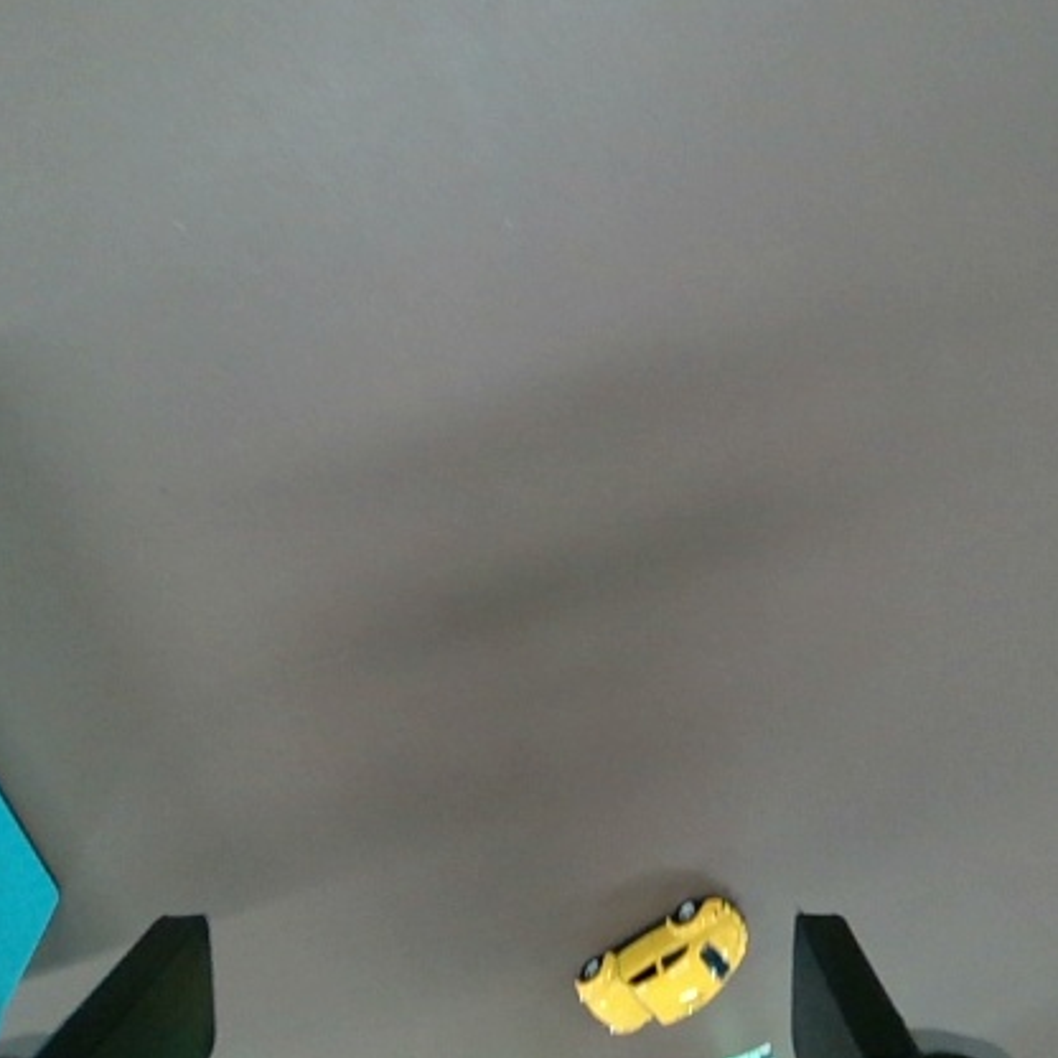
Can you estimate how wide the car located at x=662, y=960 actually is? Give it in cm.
5 cm.

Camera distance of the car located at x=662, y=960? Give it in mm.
564 mm.

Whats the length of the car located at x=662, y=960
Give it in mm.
106 mm.

